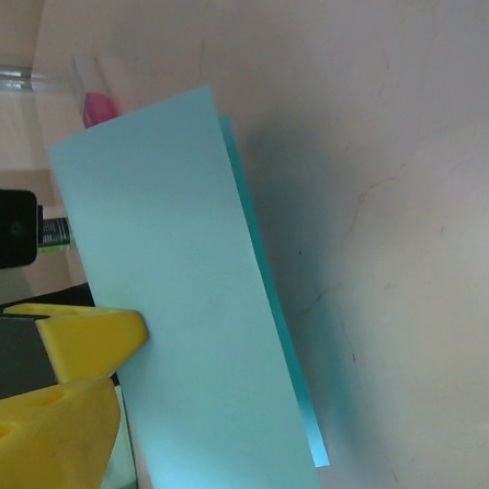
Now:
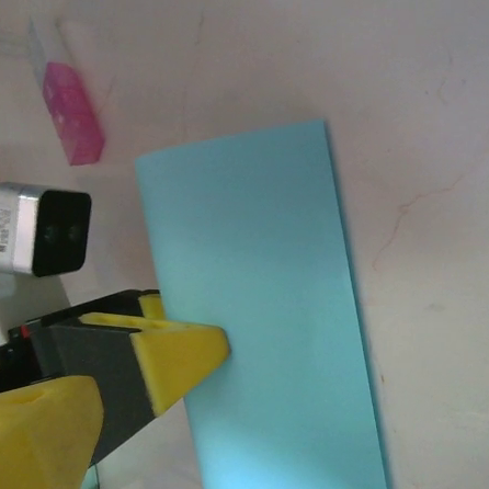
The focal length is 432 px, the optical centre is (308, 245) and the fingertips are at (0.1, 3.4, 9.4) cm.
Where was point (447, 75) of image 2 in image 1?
[386, 78]
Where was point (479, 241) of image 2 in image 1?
[420, 223]
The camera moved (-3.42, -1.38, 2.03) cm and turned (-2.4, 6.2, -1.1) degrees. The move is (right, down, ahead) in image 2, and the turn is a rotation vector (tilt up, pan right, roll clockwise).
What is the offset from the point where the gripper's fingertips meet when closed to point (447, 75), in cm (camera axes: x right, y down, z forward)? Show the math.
Match in image 1: (386, 78)
Lens distortion: small
Corrected for the turn = (386, 78) rotated by (2.4, -6.2, 1.1) degrees = (343, 60)
Shift in x = 343 - 447 = -104 px
Pixels from centre = 343 - 308 = 35 px
Depth = (focal length × move right - pixels from centre × move ahead) / shift = (432 × (-3.42) - 35 × 2.03) / (-104) = (-1477.44 - 71.05) / (-104) = -1548.49 / (-104) = 14.9 cm
Right of the camera = (x - centre x) × depth / focal length = (447 - 308) × 14.9 / 432 = 4.8 cm
Down from the camera = (y - centre y) × depth / focal length = (75 - 245) × 14.9 / 432 = -5.9 cm
From the fingertips = (right, down, depth) - fingertips = (4.8, -5.9, 14.9) - (0.1, 3.4, 9.4) = (4.7, -9.3, 5.5) cm
Would the fingertips close on that exact spot? no
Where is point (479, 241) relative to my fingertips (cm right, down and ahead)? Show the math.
Match in image 1: (420, 223)
Lens distortion: small
Corrected for the turn = (420, 223) rotated by (2.4, -6.2, 1.1) degrees = (372, 207)
Shift in x = 372 - 479 = -107 px
Pixels from centre = 372 - 308 = 64 px
Depth = (focal length × move right - pixels from centre × move ahead) / shift = (432 × (-3.42) - 64 × 2.03) / (-107) = (-1477.44 - 129.92) / (-107) = -1607.36 / (-107) = 15.0 cm
Right of the camera = (x - centre x) × depth / focal length = (479 - 308) × 15.0 / 432 = 5.9 cm
Down from the camera = (y - centre y) × depth / focal length = (241 - 245) × 15.0 / 432 = -0.1 cm
From the fingertips = (right, down, depth) - fingertips = (5.9, -0.1, 15.0) - (0.1, 3.4, 9.4) = (5.8, -3.5, 5.6) cm
Would the fingertips close on that exact spot? no
